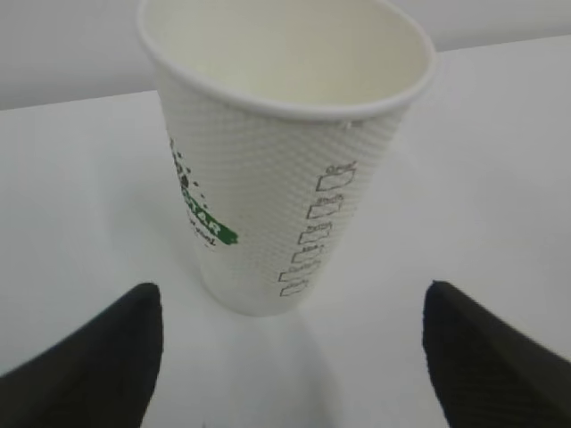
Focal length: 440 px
Which is more close to camera, the point at column 83, row 90 or the cup near column 286, row 156?

The cup near column 286, row 156.

Which is more close to camera, the point at column 528, row 372 or the point at column 75, row 244?

The point at column 528, row 372.

Which is more close to camera, the point at column 153, row 229 or the point at column 51, row 69?

The point at column 153, row 229.

Which is more close to camera, the point at column 369, row 45 or the point at column 313, row 185?

The point at column 313, row 185.

